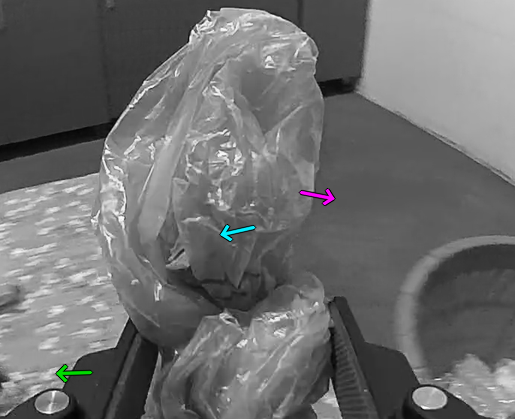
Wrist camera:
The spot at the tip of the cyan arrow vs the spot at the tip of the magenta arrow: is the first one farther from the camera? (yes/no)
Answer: no
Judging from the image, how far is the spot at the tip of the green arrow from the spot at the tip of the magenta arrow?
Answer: 118.9 centimetres
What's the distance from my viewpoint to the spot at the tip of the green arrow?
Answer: 27.9 centimetres
